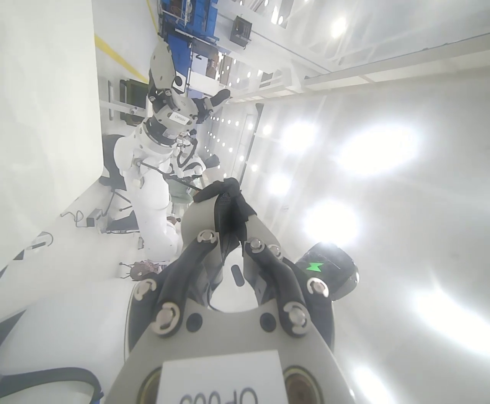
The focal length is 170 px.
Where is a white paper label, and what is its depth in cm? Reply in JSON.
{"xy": [240, 378], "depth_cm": 4.8}
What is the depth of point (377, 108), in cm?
372.6
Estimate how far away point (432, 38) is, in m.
2.916
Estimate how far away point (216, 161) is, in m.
2.692
